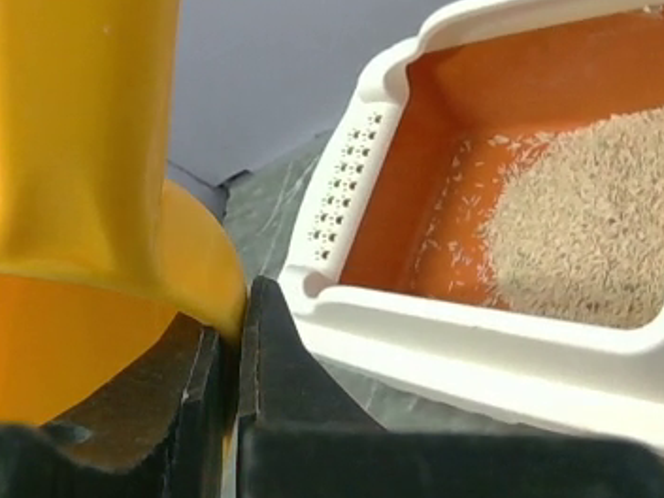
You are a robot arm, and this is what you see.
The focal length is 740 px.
Point (55, 242) closer than 0.08 metres to the lens?
(1) Yes
(2) No
(2)
Need the closer of point (283, 59) and point (410, 49) to the camera.
(1) point (410, 49)
(2) point (283, 59)
(1)
From the camera's point of view, is point (155, 408) or point (547, 83) farther away?
(1) point (155, 408)
(2) point (547, 83)
(2)
Point (487, 187) or point (640, 361): which one is nearer the camera?
(1) point (487, 187)
(2) point (640, 361)
(2)
If you stretched a string from point (55, 242) straight to point (640, 361), how long would it be?
(1) 0.30 metres
(2) 0.43 metres
(3) 0.92 metres
(4) 0.63 metres
(1)
